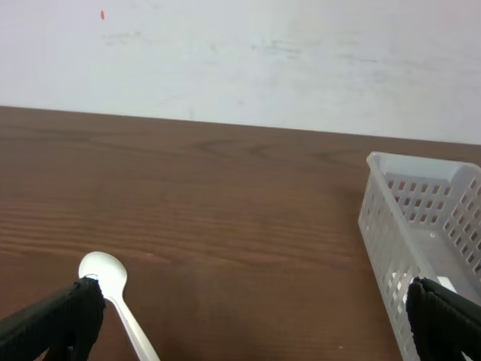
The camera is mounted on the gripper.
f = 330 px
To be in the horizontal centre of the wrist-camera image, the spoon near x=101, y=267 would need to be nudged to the right.
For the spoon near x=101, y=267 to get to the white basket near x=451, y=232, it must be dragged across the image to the right.
